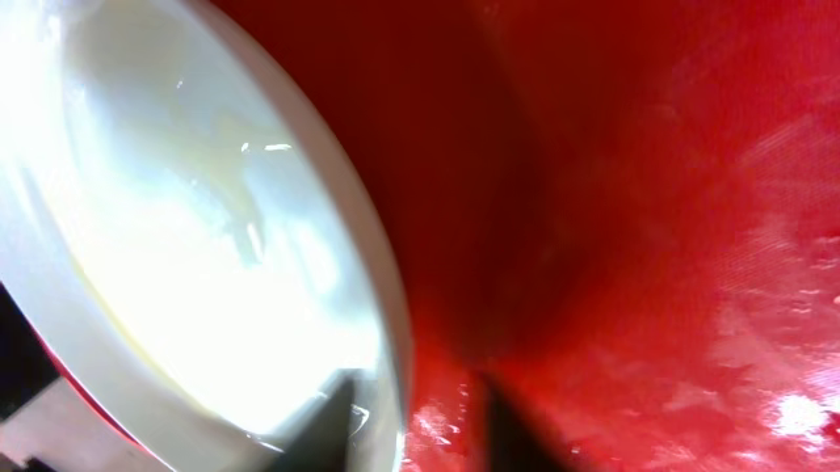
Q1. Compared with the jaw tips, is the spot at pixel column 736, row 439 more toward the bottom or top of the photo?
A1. Bottom.

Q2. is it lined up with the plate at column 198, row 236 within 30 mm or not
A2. No.

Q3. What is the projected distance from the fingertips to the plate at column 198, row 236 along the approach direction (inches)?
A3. About 1.4 in.

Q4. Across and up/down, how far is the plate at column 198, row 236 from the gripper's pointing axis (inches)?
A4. 2.4 in to the left, 0.8 in up.

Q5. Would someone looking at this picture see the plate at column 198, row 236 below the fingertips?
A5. No.

